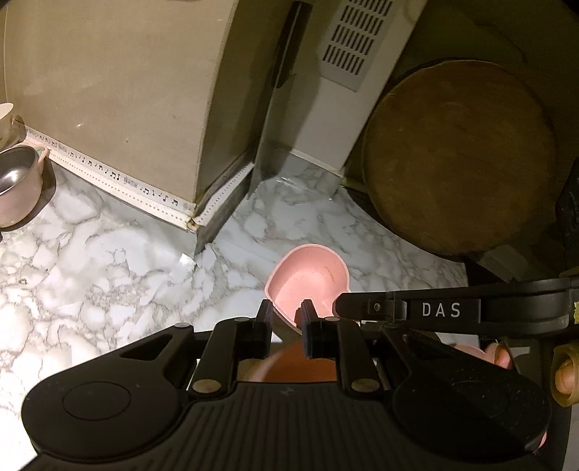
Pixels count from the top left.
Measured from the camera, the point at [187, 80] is 0.19 meters away.
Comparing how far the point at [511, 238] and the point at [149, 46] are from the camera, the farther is the point at [511, 238].
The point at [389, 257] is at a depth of 0.45 meters.
